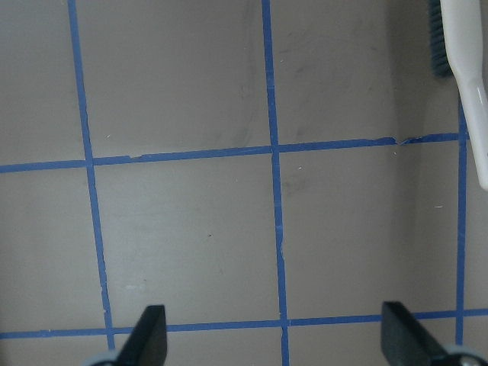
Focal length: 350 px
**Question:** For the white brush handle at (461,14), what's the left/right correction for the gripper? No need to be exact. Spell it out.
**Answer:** right twenty-two centimetres

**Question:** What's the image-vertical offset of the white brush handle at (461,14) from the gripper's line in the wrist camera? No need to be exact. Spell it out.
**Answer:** up twenty-two centimetres

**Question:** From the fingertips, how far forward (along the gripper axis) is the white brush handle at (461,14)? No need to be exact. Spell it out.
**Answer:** twenty-three centimetres

